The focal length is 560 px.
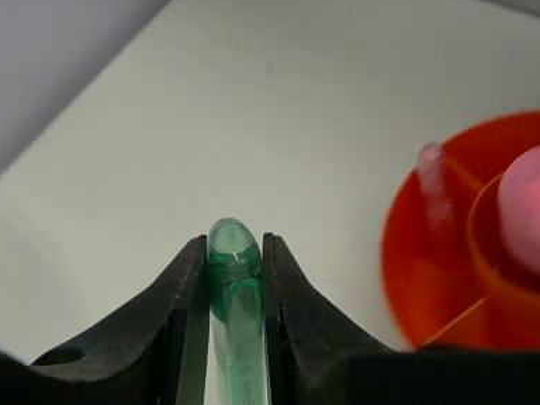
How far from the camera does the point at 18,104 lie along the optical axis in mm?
560

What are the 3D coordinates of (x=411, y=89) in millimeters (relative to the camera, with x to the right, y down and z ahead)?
(108, -87, 426)

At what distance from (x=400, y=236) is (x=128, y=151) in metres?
0.314

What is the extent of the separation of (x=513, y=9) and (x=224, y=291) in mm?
397

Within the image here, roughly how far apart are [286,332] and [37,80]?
551mm

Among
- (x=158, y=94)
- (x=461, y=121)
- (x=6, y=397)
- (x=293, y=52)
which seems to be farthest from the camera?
(x=158, y=94)

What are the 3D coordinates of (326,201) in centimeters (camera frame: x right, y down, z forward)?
(4.1, -0.1, 40.7)

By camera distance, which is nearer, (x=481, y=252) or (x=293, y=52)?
(x=481, y=252)

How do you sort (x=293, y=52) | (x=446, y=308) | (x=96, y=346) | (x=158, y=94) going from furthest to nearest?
1. (x=158, y=94)
2. (x=293, y=52)
3. (x=446, y=308)
4. (x=96, y=346)

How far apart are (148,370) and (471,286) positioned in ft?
0.743

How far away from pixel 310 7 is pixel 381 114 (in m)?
0.153

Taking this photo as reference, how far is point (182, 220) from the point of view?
0.450m

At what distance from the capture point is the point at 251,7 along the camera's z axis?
54.8cm

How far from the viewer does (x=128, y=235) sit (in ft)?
1.523

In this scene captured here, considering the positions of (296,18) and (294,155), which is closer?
(294,155)

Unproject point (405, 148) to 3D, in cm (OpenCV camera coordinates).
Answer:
(9.8, -3.9, 40.4)

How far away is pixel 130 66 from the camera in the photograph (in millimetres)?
577

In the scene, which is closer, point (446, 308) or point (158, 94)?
point (446, 308)

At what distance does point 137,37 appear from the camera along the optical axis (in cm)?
59.9

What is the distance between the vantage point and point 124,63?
0.584 meters

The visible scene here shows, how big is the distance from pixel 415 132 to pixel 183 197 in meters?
0.192

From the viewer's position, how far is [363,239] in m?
0.382

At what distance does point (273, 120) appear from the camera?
1.525ft
